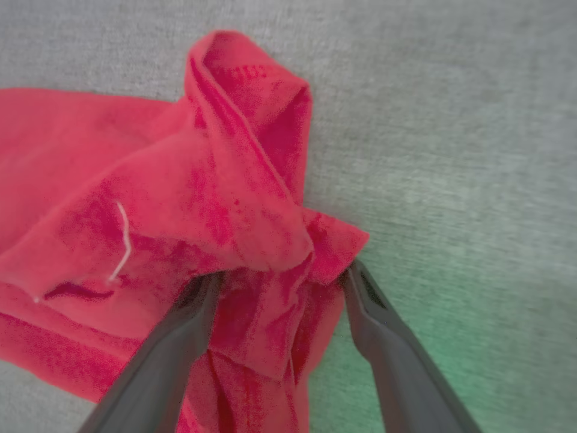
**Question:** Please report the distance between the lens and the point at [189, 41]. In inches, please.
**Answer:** It's roughly 4.5 inches from the lens.

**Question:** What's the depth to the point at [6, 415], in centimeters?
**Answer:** Looks like 13.9 centimeters.

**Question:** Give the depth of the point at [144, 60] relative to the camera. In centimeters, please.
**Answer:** The depth is 11.6 centimeters.

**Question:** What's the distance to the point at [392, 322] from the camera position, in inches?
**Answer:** About 3.0 inches.

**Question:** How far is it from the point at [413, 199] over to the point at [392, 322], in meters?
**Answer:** About 0.042 meters.

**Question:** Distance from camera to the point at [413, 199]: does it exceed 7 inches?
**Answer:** No

